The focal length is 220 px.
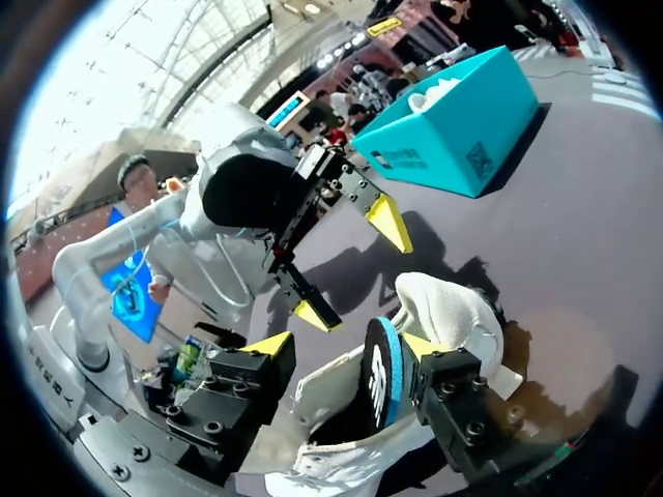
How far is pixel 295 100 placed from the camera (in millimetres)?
5163

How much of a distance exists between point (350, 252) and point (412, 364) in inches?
14.95

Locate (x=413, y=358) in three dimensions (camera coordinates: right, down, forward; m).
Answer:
(0.029, 0.045, 0.084)

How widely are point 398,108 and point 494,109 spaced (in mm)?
365

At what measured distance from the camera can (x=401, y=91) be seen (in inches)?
108.46

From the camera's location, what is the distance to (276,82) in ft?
15.354

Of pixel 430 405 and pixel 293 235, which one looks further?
pixel 293 235

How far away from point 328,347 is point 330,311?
15.4 centimetres

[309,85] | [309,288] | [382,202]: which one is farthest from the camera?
[309,85]

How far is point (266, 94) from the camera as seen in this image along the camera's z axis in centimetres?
492.1

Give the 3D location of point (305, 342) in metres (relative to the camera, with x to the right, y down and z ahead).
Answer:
(-0.074, 0.158, 0.368)

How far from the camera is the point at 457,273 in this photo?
224 mm

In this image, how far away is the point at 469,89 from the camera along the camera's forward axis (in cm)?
19.4

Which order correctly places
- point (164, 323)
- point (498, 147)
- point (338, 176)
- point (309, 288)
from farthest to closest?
point (164, 323) → point (498, 147) → point (309, 288) → point (338, 176)

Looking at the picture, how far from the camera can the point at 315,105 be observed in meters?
5.036

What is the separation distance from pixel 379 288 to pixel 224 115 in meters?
0.340

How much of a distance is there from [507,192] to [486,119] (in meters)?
0.109

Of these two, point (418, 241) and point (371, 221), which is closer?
point (371, 221)

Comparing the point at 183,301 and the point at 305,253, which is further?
the point at 183,301

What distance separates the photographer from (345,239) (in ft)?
1.711

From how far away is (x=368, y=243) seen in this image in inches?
16.72

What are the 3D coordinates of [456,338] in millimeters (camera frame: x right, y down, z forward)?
(53, 40, 91)

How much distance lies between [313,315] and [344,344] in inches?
5.55
